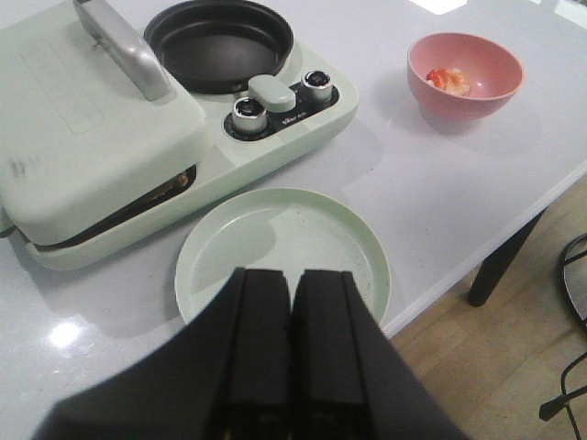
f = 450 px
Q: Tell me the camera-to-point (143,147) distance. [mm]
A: Seen from the camera, point (143,147) lies at a depth of 348 millimetres.
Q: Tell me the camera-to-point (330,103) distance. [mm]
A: Point (330,103) is at a depth of 474 millimetres.
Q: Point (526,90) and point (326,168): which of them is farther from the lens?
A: Between point (326,168) and point (526,90), the one that lies farther from the camera is point (526,90).
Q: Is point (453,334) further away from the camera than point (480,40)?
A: yep
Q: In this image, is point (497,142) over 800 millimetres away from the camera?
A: nope
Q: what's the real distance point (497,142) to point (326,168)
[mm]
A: Taking depth into account, point (497,142) and point (326,168) are 212 millimetres apart.
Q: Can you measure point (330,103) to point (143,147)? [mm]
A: Between point (330,103) and point (143,147), the distance is 209 millimetres.
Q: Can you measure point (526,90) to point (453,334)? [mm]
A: The estimated distance from point (453,334) to point (526,90) is 789 millimetres.
